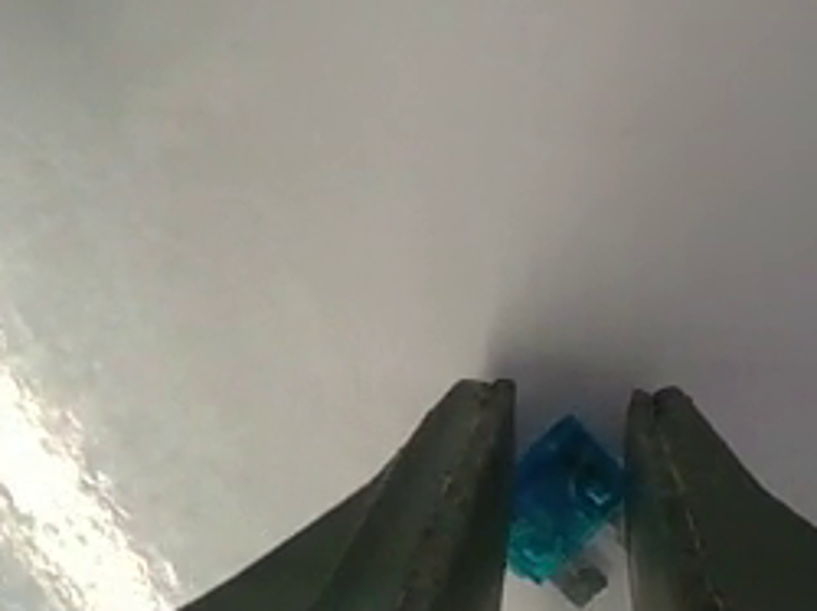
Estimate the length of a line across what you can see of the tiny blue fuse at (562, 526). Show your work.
Physical size ≈ 2.0 cm
Edge pixels: (553, 585), (580, 421)
Size in pixels = sqrt((580 - 553)^2 + (585 - 421)^2) = 166 px
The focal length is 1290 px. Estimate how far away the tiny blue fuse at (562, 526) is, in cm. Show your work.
Depth = focal length * physical size / size in pixels = 1290 * 2.0 / 166 = 15.5 cm
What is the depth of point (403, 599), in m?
0.083
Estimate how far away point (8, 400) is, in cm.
15.1
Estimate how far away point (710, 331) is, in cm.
15.1
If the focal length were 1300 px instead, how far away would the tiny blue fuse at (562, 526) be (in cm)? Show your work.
Depth = focal length * physical size / size in pixels = 1300 * 2.0 / 166 = 15.7 cm
